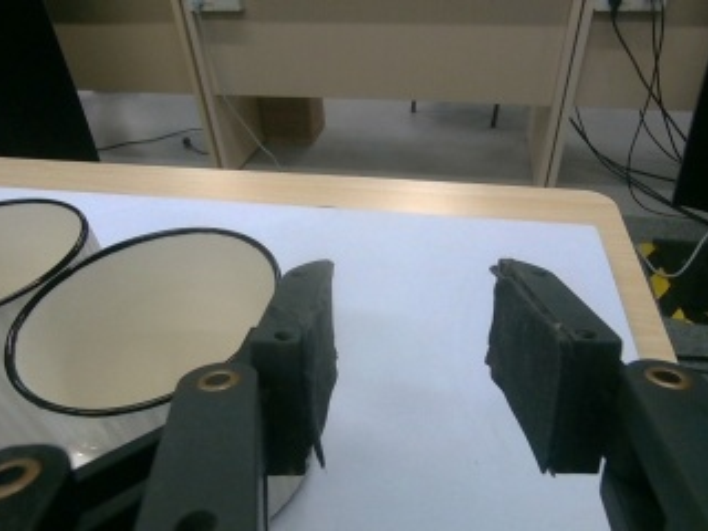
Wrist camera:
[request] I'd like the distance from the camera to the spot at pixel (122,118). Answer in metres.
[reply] 2.50 metres
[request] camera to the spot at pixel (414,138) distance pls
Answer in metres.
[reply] 2.13 metres
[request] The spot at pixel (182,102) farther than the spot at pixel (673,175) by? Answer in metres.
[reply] 0.91 metres
